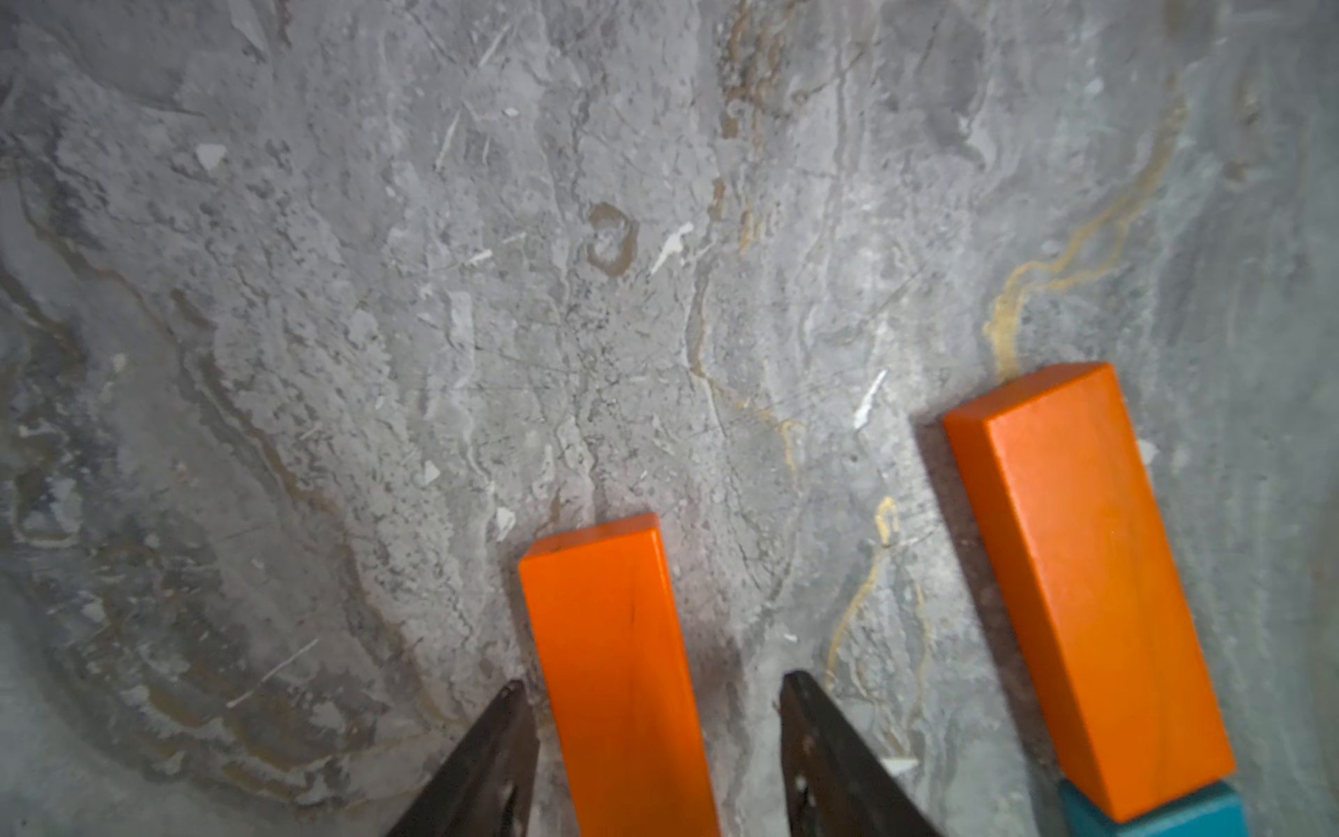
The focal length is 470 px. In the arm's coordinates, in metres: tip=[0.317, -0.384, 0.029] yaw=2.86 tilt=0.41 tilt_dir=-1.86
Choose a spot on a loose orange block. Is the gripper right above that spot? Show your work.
Loose orange block: pixel (615, 674)
Spot straight below the gripper: (658, 691)
Offset right in the picture ≈ -0.009 m
Offset up in the picture ≈ 0.003 m
Picture right, in the arm's axes = (cos(yaw), sin(yaw)) = (cos(2.86), sin(2.86)) = (-0.961, 0.278)
Picture up, in the arm's axes = (-sin(yaw), cos(yaw)) = (-0.278, -0.961)
Move = offset right × picture right + offset up × picture up = -0.009 × (-0.961, 0.278) + 0.003 × (-0.278, -0.961) = (0.008, -0.005) m
Target = tip + move = (0.317, -0.384) + (0.008, -0.005) = (0.325, -0.389) m
Length of the move = √(0.008² + (-0.005)²) = 0.009 m
Lined up (within 0.02 m)? 0.009 < 0.02, so yes
